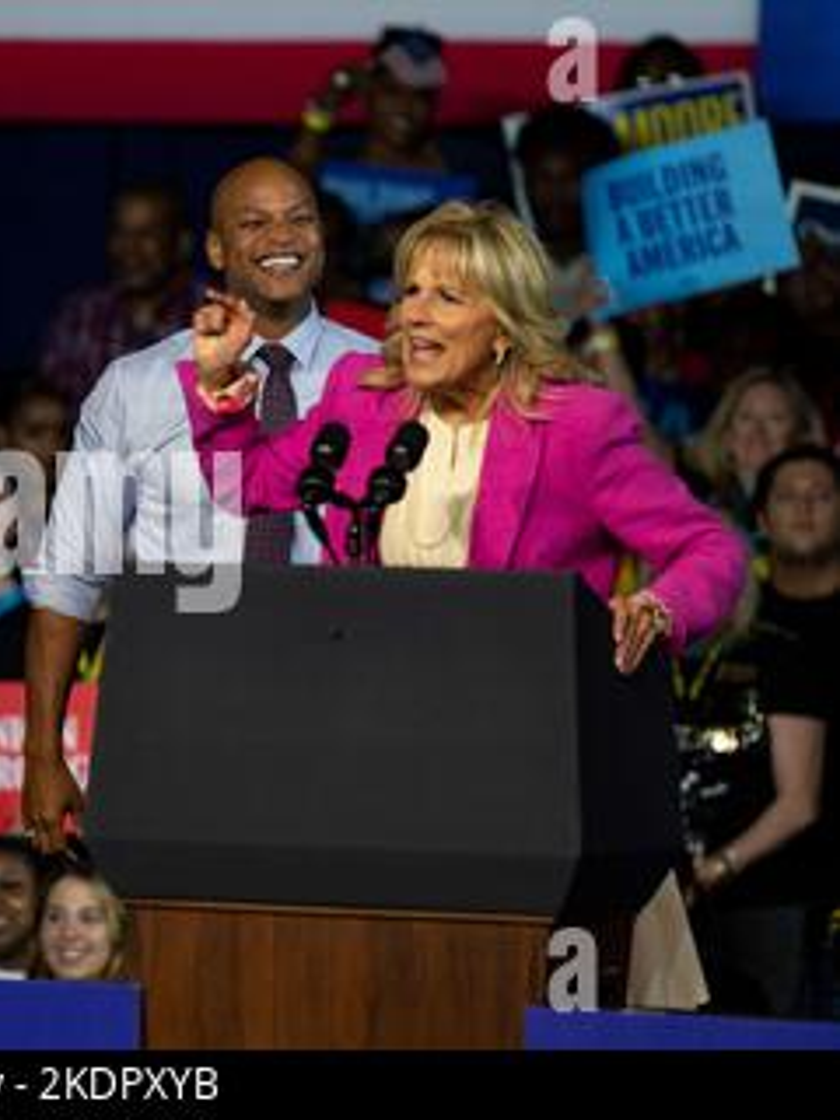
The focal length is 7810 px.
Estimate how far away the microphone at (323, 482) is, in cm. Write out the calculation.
Edge pixels: (339, 424), (328, 557)
Physical size parallel to the image plane ≈ 15.6 cm
Size in the image = √((339 - 328)² + (557 - 424)²) = 133 px
Depth = focal length × physical size / size in the image = 7810 × 15.6 / 133 = 916.1 cm
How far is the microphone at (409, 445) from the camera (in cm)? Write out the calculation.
Edge pixels: (419, 420), (397, 470)
Physical size parallel to the image plane ≈ 6.3 cm
Size in the image = √((419 - 397)² + (470 - 420)²) = 55 px
Depth = focal length × physical size / size in the image = 7810 × 6.3 / 55 = 894.6 cm
